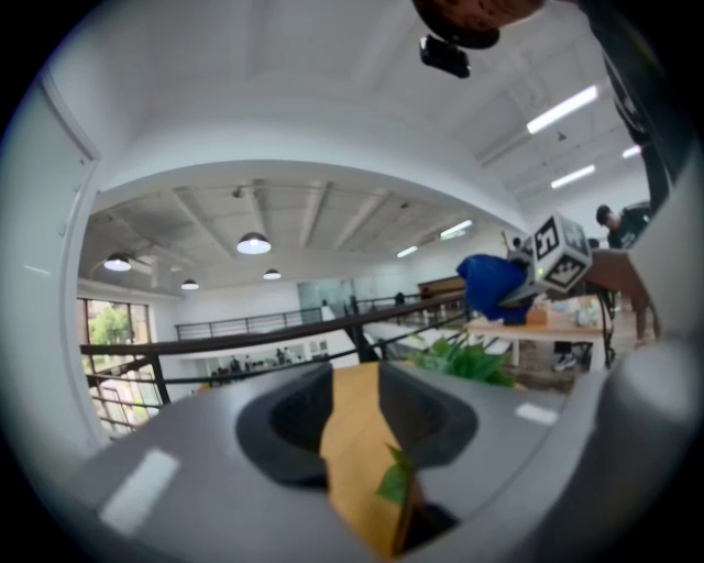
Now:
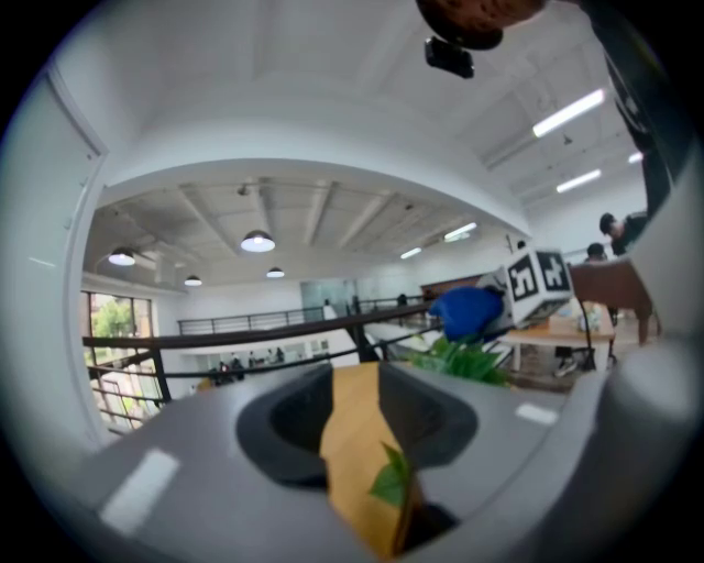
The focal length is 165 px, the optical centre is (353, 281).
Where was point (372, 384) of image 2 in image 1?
[372, 384]
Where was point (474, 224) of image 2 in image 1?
[470, 222]
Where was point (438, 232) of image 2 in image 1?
[434, 230]
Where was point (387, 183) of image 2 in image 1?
[382, 182]
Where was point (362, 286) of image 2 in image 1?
[359, 286]
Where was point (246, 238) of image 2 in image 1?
[242, 240]
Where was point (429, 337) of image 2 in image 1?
[428, 335]
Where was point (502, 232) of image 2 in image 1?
[497, 229]
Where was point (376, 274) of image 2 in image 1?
[373, 273]
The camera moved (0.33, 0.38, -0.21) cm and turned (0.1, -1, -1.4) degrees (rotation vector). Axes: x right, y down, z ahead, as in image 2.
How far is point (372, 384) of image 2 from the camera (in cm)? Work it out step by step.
In image 1: (372, 384)
Lens distortion: too large to triangulate
Depth: about 62.1 cm
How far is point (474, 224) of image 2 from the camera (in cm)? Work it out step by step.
In image 1: (470, 222)
Lens distortion: too large to triangulate
Depth: about 482.0 cm
